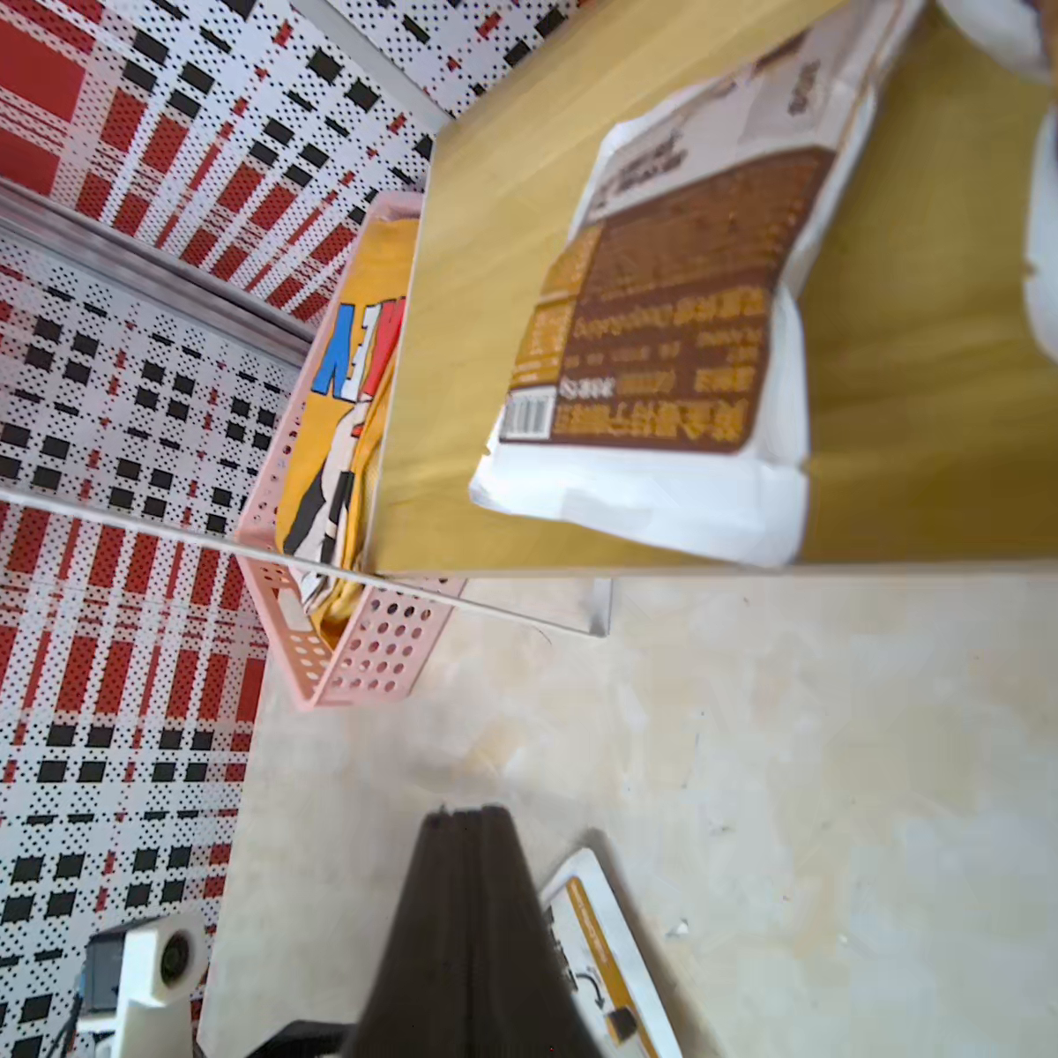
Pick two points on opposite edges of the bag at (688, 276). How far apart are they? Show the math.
Actual span ≈ 10.9 cm
Endpoints: (629, 539), (735, 71)
Apparent span = √((735 - 629)² + (539 - 71)²) = 480 px
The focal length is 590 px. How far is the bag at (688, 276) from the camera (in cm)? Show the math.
Depth = focal length × actual span / apparent span = 590 × 10.9 / 480 = 13.4 cm
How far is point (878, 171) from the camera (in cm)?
12.6
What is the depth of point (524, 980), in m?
0.06
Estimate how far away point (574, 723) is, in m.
0.34
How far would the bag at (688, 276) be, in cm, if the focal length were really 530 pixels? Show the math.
Depth = focal length × actual span / apparent span = 530 × 10.9 / 480 = 12.0 cm
